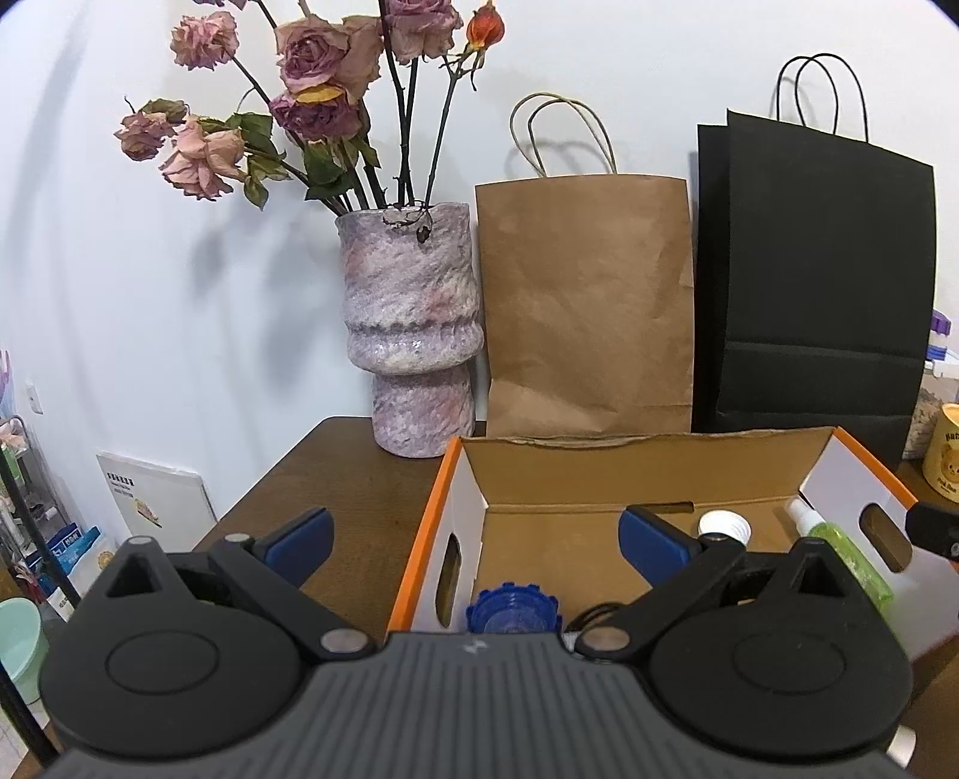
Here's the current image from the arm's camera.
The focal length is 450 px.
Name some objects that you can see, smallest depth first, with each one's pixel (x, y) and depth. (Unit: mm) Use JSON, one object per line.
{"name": "dried pink rose", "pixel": [314, 51], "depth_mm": 208}
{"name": "dried pink rose", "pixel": [418, 28], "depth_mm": 217}
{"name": "blue plastic cap", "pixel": [510, 607], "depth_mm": 227}
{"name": "black cable", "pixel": [578, 624], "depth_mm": 233}
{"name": "dried pink rose", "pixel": [199, 160], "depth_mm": 251}
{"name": "dried pink rose", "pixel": [337, 118], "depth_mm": 254}
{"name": "white round container", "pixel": [730, 524], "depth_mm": 277}
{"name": "dried pink rose", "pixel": [142, 135], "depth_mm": 291}
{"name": "orange and white cardboard box", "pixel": [546, 514], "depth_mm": 337}
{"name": "textured ceramic vase", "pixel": [412, 306], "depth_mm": 361}
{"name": "brown paper bag", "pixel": [587, 281], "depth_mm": 381}

